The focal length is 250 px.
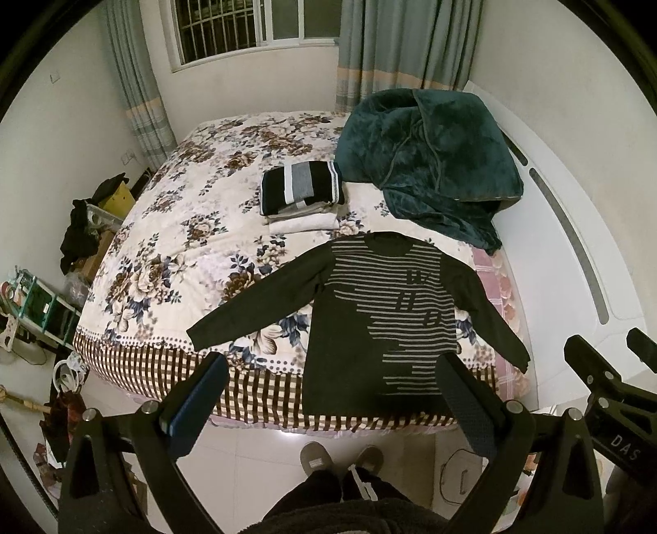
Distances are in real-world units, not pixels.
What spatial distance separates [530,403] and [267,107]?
7.769 feet

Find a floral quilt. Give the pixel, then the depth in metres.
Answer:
(185, 230), 0.910 metres

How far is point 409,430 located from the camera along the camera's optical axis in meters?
0.603

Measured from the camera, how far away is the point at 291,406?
60.6cm

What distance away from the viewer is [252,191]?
3.355 ft

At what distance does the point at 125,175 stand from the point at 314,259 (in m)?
2.226

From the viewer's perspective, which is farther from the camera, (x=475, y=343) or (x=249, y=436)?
(x=249, y=436)

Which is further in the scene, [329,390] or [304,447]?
[304,447]

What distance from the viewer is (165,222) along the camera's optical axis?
94.1 cm

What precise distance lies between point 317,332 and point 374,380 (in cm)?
21.2

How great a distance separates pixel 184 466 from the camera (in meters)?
0.803

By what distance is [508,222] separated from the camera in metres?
0.892

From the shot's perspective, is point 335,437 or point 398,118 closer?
point 335,437

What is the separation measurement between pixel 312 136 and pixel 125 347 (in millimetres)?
1349

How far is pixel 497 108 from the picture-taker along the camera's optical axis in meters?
0.889

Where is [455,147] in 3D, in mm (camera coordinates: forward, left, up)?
(877, -534, 564)

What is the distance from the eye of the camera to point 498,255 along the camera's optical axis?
89.4 cm

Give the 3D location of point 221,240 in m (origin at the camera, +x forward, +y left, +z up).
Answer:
(0.879, 0.403, 0.146)

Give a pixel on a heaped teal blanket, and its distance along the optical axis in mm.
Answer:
(431, 155), 974 mm
